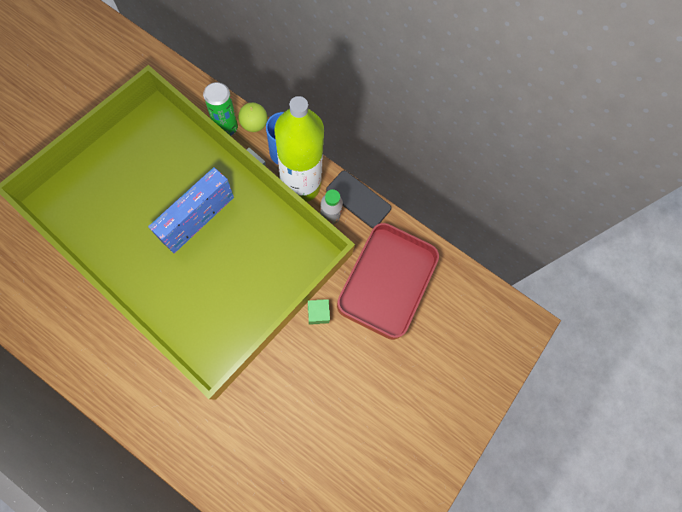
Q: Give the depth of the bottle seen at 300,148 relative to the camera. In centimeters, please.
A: 88.2 centimeters
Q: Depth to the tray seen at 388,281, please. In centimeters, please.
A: 106.8 centimeters
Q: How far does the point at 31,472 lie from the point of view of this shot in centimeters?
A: 62.1 centimeters
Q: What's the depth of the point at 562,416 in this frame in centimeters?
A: 192.5 centimeters
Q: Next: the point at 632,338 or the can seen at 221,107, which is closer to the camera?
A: the can seen at 221,107
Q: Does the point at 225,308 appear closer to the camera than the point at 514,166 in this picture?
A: yes
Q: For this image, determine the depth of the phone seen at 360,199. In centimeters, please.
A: 111.1 centimeters
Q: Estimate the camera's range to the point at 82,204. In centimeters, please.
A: 107.2 centimeters
